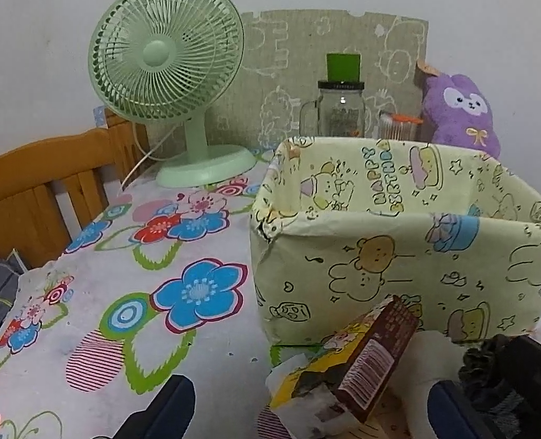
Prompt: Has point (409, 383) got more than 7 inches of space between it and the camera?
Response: No.

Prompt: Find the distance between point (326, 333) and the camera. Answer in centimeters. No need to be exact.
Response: 18

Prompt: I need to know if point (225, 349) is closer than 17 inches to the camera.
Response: Yes.

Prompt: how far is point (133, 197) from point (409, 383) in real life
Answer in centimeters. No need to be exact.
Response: 47

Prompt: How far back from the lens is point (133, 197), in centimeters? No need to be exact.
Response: 49

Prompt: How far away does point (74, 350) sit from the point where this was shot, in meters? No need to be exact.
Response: 0.21

